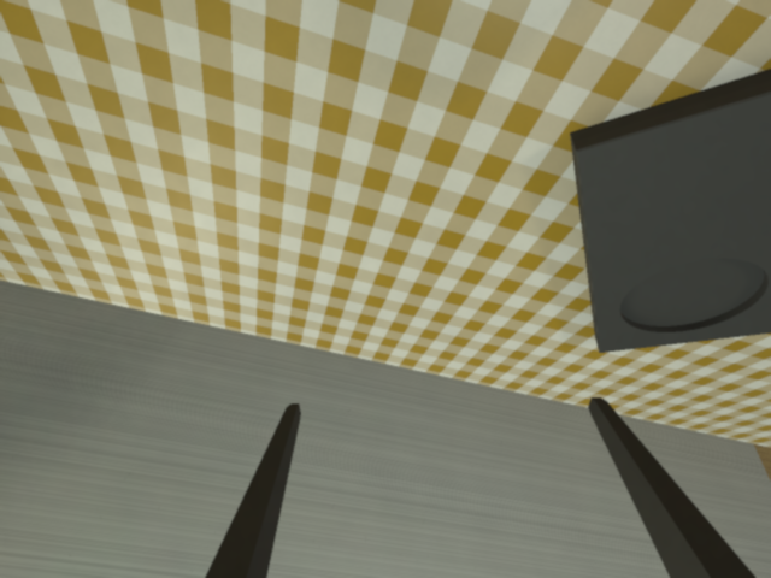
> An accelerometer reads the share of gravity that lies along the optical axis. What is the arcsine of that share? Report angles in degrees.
38
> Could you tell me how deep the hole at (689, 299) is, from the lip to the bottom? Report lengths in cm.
0.3
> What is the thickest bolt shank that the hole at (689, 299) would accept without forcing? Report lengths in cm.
5.1
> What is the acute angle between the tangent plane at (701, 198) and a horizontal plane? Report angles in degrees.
0
